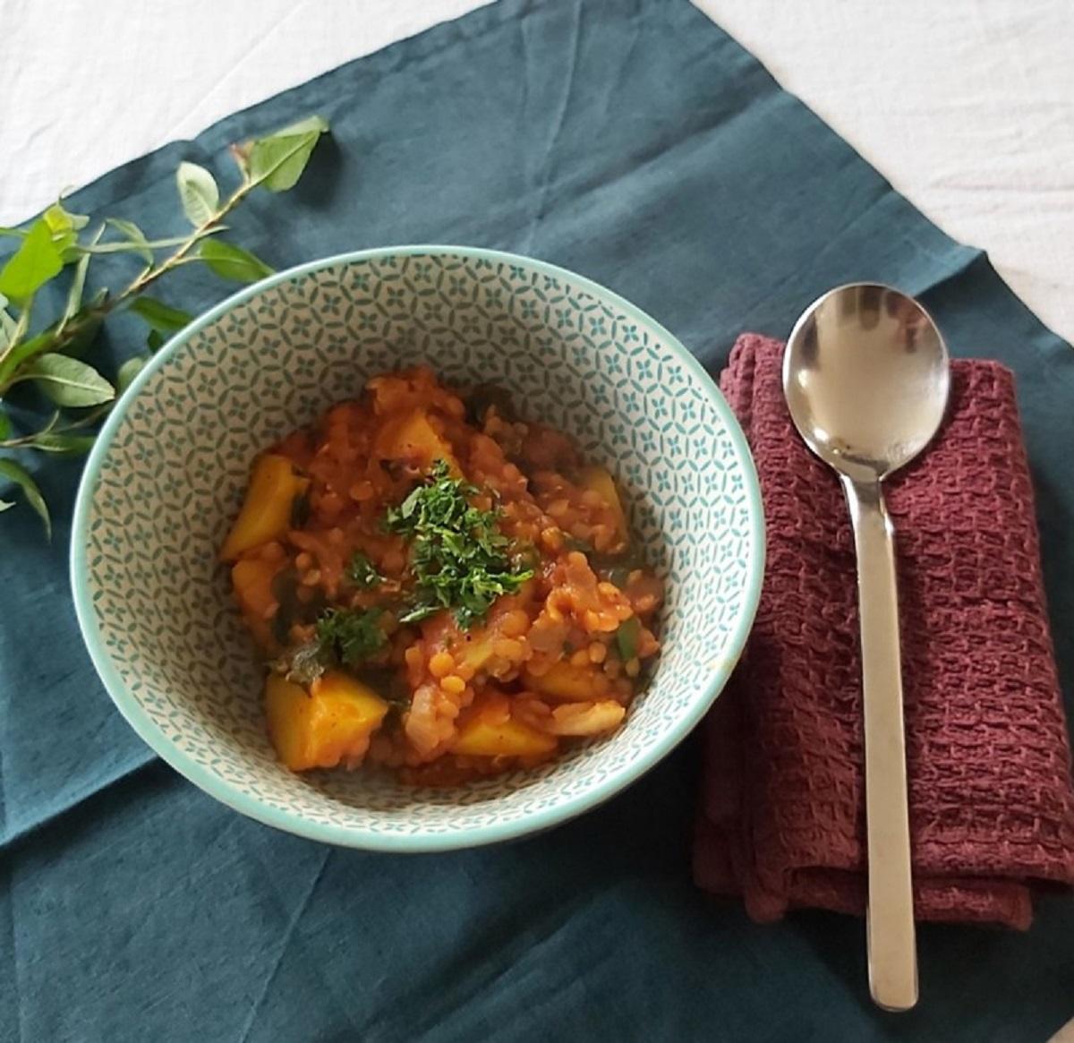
The distance between the camera and the chopped parsley garnish near column 453, row 550 comes out to 432 mm.
The breadth of the curry dish near column 439, row 586 is about 103 mm.
The bowl rim near column 365, row 834 is roughly 148 mm across.
